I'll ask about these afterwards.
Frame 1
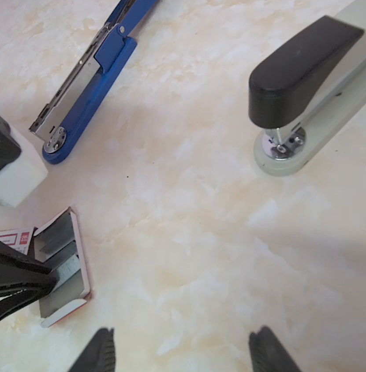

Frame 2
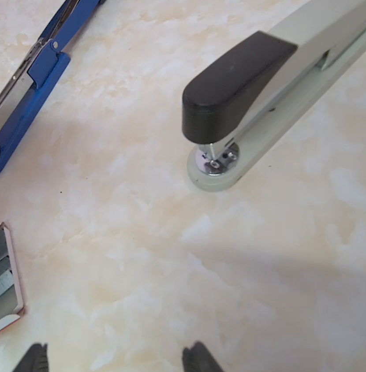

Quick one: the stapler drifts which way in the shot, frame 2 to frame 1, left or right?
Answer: Right
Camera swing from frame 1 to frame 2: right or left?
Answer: Right
